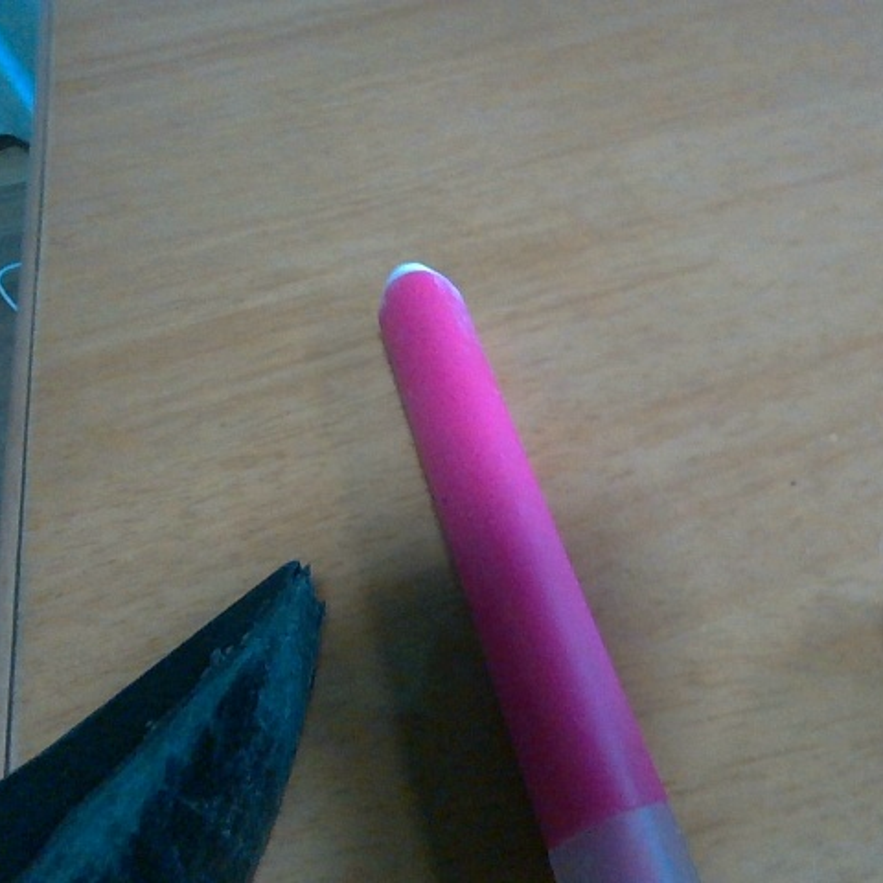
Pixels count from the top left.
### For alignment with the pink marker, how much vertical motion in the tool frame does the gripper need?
0.005 m up

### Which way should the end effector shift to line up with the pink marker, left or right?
left

